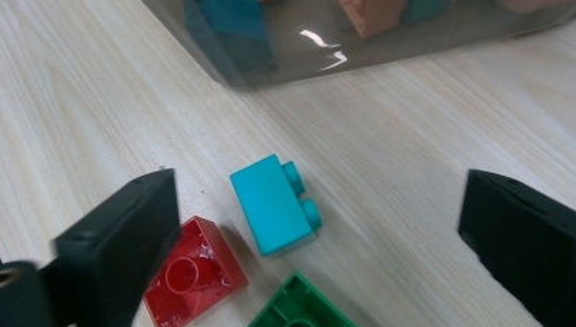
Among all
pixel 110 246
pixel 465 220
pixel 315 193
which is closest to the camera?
pixel 110 246

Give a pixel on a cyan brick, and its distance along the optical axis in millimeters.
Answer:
(273, 203), 108 millimeters

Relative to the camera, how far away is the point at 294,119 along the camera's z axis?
152 millimetres

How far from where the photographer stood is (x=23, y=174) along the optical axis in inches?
6.51

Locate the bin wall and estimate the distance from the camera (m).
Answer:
(361, 47), 0.137 m

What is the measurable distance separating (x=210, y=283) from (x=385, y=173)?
8.6 centimetres

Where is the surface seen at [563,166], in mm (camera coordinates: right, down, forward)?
(116, 1, 128)

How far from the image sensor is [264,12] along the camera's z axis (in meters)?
0.106

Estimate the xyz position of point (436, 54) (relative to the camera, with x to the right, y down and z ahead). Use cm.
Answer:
(7.4, -5.4, 15.2)

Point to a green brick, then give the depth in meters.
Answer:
[301, 310], 0.111 meters

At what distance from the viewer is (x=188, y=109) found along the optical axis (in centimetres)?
16.3

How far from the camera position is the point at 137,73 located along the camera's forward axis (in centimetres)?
17.5

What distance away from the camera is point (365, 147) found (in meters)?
0.143

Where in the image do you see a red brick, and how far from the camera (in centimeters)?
(193,269), 11.9 centimeters

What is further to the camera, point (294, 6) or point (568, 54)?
point (568, 54)

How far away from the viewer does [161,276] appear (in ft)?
0.391

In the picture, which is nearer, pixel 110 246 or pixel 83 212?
pixel 110 246

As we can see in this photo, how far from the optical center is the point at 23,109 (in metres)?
0.179

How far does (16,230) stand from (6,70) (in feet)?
0.340

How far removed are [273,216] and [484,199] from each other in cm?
6.3

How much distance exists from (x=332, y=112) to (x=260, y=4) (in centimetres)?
6.3
